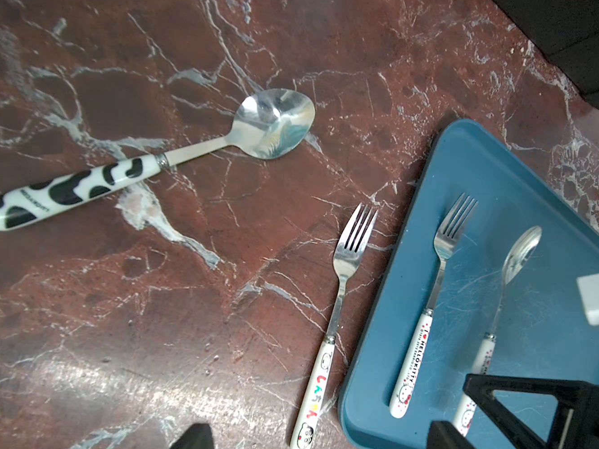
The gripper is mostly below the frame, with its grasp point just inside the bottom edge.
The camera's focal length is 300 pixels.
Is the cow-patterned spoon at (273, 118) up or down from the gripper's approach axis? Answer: The gripper should go up.
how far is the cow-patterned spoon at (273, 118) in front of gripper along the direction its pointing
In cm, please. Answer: Roughly 13.3 centimeters ahead of the tips.
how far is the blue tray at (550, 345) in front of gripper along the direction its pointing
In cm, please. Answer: Roughly 19.4 centimeters ahead of the tips.
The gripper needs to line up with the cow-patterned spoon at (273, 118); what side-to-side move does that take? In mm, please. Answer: About 27 millimeters to the left.
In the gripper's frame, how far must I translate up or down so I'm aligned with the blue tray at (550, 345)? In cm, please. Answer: Go 13.6 centimeters down.
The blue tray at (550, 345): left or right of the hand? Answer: Confirmed: right.
